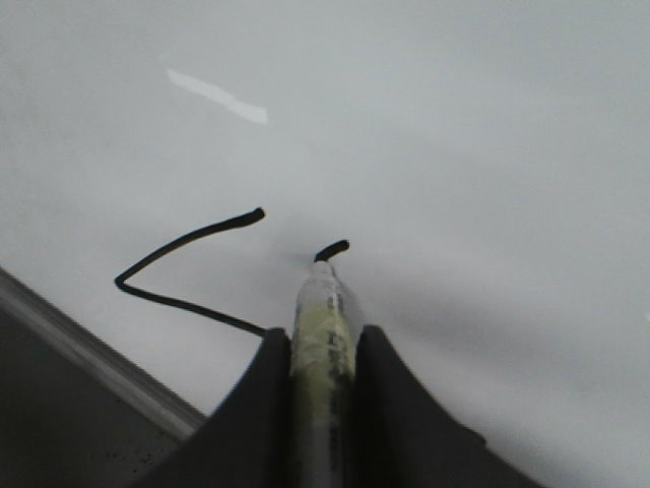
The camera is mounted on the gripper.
Tell me how far into the scene the marker pen near x=323, y=337 sits, measured from the camera. Measure in inches. Format: JSON

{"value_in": 3.8}

Work out how far the spot at x=373, y=322 is from the marker pen near x=323, y=337. Measure in inches. Format: JSON

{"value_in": 3.5}

By what amount is the spot at x=56, y=23 deeper than the spot at x=501, y=415? Measure in inches. Format: JSON

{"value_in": 1.4}

Is the spot at x=373, y=322 nearer the camera than the spot at x=122, y=266, or is it the reverse? Format: JSON

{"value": "spot at x=373, y=322"}

Is the spot at x=324, y=67 less than 3.8 inches out from the lens? Format: JSON

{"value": false}

please estimate depth for the spot at x=621, y=343
Measure in inches. Format: JSON

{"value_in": 6.0}

I'd like the distance from the camera to the spot at x=427, y=160. Measure in inches. Format: JSON

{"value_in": 6.4}

